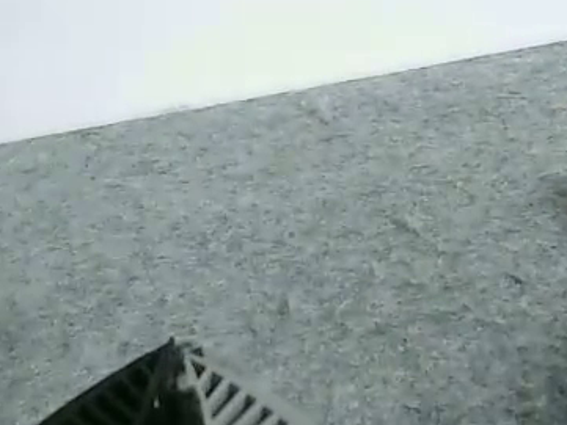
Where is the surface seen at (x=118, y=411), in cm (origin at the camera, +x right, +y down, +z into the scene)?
(-2.6, 3.1, 10.8)

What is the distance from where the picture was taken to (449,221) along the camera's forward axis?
0.335 m

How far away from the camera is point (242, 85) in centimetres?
45.3

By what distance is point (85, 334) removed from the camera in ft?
0.936

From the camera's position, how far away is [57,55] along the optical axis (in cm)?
41.5

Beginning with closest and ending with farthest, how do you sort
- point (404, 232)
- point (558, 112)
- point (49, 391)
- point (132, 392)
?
point (132, 392), point (49, 391), point (404, 232), point (558, 112)

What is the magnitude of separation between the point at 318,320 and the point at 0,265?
0.510 feet

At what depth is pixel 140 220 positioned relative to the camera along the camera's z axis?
0.352 m

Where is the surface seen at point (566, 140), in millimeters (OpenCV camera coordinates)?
(146, -37, 387)

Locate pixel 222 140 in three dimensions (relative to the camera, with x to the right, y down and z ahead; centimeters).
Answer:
(-3.6, -4.2, 41.3)

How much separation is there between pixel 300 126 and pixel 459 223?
0.125 meters

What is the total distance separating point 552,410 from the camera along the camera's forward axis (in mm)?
244

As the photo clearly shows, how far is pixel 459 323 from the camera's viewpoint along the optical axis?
0.280 meters

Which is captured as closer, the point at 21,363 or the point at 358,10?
the point at 21,363

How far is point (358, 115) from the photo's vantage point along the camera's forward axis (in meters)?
0.426

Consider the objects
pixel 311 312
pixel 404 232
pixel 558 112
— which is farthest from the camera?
pixel 558 112

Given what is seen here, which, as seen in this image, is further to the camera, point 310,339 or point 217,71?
point 217,71

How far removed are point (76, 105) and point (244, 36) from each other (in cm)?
11.2

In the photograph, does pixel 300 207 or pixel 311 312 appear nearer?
pixel 311 312

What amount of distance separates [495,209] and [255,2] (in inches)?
7.46

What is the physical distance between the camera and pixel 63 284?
12.32 inches

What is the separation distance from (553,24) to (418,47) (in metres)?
0.090

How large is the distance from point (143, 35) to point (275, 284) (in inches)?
7.71
